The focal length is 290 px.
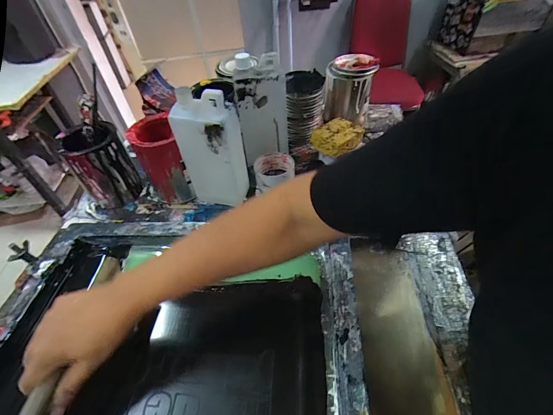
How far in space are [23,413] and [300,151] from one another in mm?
608

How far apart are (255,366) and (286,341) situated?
0.050m

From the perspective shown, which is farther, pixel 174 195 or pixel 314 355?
pixel 174 195

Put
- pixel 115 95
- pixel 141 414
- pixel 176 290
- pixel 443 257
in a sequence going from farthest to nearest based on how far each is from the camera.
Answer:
1. pixel 115 95
2. pixel 443 257
3. pixel 141 414
4. pixel 176 290

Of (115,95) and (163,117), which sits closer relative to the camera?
(163,117)

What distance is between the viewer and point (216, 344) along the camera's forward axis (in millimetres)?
398

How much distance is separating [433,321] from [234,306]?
292 millimetres

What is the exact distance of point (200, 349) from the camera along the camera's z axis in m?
0.396

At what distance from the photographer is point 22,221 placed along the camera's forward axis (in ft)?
5.933

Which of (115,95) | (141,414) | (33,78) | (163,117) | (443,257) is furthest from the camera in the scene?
(115,95)

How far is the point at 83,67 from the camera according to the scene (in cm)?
174.9

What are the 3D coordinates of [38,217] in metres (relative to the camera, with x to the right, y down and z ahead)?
(-1.487, 0.061, 1.806)

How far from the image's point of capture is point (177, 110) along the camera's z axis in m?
0.440

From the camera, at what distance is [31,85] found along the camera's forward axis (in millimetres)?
1500

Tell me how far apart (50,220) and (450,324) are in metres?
2.206

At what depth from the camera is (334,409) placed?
1.099 feet

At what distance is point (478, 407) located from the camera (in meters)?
0.349

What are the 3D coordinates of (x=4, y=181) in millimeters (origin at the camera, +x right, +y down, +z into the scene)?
(-1479, -144, 1574)

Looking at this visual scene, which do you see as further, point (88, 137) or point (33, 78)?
point (33, 78)

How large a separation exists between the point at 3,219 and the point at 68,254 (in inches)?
69.59

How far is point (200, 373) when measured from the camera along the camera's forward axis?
0.376m

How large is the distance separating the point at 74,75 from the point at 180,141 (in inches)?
70.72

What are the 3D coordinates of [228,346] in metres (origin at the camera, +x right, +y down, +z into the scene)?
(-0.065, 0.189, 0.395)
